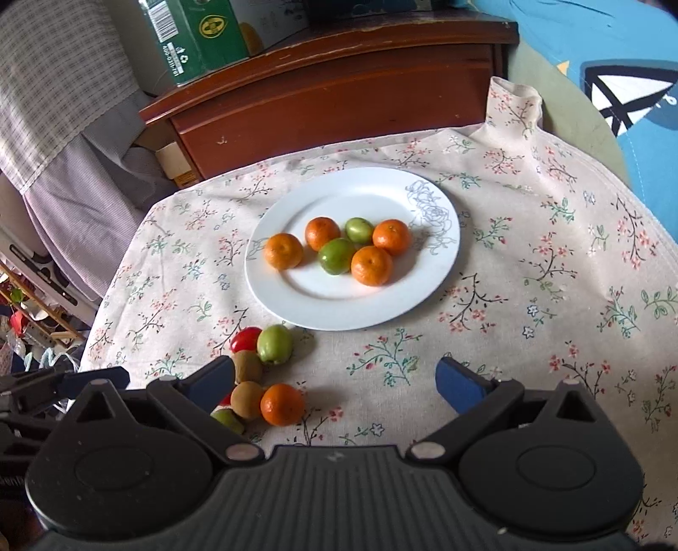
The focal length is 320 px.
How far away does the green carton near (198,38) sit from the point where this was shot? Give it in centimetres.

Its depth is about 25.4 centimetres.

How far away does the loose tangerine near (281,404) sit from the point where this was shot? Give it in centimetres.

Its depth is about 19.6 centimetres.

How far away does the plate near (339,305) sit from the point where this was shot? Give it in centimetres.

Its depth is about 25.1 centimetres.

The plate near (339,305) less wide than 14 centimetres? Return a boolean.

False

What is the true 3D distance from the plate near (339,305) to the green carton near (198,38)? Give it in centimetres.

Roughly 34.0 centimetres in a straight line.

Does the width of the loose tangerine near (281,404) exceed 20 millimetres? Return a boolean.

True

